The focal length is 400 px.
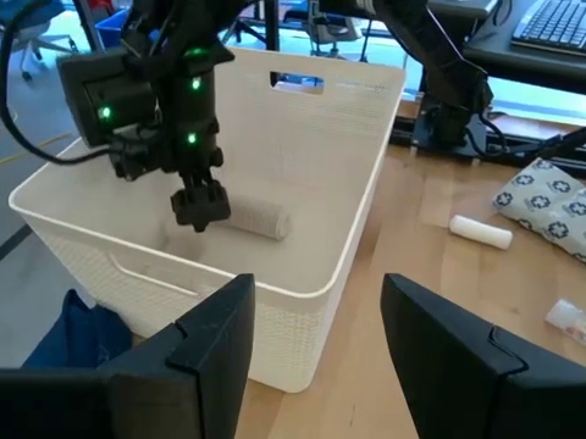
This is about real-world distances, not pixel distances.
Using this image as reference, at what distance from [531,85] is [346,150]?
59.8 centimetres

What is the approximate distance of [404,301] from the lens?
0.090 meters

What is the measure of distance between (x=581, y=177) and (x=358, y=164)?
40.3cm

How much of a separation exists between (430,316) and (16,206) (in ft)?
1.181

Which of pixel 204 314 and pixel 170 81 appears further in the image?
pixel 170 81

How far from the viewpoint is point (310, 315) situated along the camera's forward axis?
0.913 feet

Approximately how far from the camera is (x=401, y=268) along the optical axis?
55.7 cm

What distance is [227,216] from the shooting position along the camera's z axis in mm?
403

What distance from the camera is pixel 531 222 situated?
0.592 m

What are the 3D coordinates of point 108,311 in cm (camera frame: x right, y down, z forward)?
(-20.6, 10.3, 42.6)

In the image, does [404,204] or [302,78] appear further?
[404,204]

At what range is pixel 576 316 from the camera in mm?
477

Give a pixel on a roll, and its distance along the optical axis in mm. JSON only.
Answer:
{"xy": [256, 220], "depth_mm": 565}

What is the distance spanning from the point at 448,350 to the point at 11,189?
7.996 ft

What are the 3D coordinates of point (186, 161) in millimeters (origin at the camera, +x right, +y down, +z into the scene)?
(-107, -58, 390)

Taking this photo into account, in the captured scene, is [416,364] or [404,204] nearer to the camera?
[416,364]

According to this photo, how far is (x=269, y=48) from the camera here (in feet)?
7.385

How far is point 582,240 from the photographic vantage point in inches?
21.65
